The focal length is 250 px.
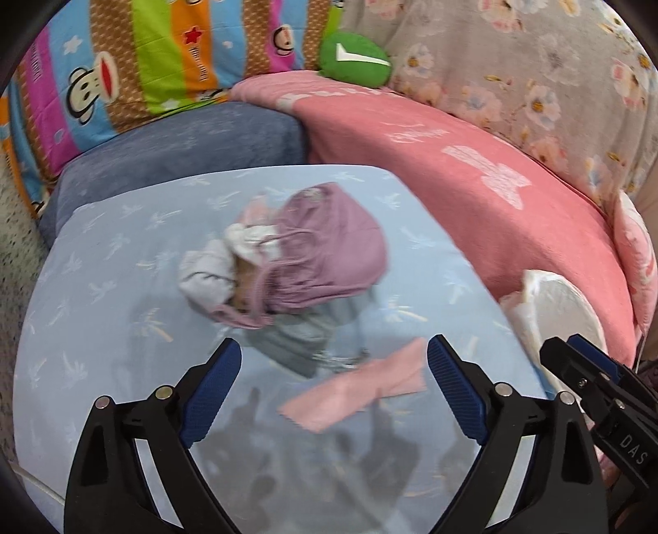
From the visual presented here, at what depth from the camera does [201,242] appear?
0.899 feet

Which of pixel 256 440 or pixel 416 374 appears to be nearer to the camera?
pixel 256 440

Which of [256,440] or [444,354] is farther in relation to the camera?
[256,440]

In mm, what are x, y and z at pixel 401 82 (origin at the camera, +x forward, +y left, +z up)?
(942, -321, 894)

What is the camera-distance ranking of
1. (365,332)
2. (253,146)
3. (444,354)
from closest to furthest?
1. (444,354)
2. (365,332)
3. (253,146)

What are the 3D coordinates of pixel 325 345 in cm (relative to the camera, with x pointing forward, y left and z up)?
(18.8, 0.7, -5.9)

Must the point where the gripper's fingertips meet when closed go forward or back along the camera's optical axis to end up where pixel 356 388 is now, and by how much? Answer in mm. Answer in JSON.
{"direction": "forward", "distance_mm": 59}

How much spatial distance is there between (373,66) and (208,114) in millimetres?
784

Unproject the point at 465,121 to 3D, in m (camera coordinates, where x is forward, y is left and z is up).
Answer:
(0.866, -0.574, 0.647)

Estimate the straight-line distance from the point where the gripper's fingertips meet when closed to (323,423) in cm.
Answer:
9.5

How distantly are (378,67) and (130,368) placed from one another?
1.341 metres

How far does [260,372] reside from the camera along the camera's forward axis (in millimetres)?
192

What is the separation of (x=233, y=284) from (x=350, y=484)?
20.2 centimetres

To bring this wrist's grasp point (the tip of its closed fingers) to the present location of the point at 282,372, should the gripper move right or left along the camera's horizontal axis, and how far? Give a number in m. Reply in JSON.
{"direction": "left", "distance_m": 0.043}

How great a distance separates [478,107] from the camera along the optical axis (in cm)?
77.6

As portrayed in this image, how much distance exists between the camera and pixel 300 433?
0.536 feet

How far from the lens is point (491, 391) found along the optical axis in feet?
0.219

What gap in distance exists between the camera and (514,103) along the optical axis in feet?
2.103

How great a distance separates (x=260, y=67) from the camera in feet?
2.439

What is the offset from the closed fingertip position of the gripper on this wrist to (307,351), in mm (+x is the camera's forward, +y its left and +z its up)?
(56, 20, -30)

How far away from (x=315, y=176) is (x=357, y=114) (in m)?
0.303

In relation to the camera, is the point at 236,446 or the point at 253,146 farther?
the point at 253,146

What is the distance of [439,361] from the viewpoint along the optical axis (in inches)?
3.84

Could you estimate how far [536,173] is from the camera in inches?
23.59

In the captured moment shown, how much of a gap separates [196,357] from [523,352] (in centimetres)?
35.2

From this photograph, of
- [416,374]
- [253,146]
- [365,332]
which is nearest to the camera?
[416,374]

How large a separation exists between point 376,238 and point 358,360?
0.115 meters
